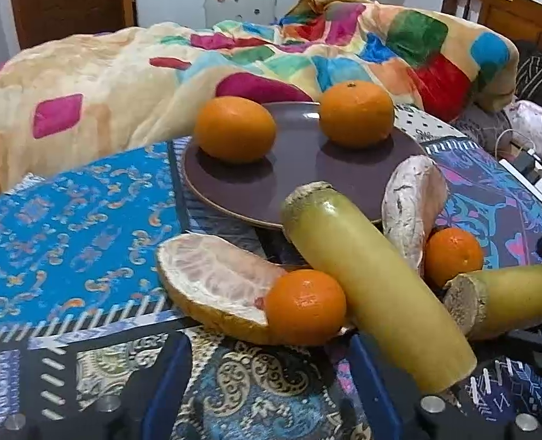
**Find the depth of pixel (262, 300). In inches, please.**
around 5.9 in

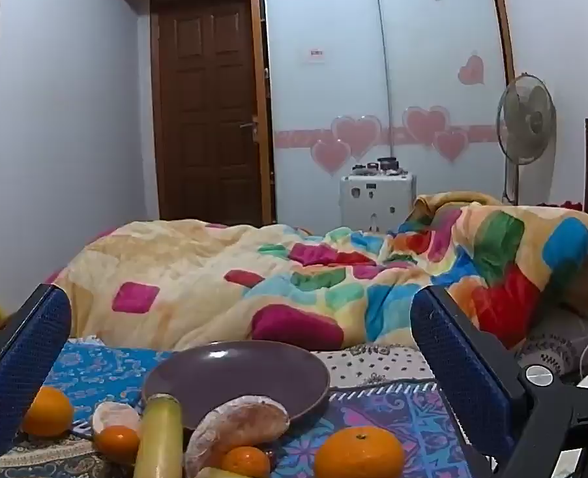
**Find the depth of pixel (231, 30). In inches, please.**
around 104.0 in

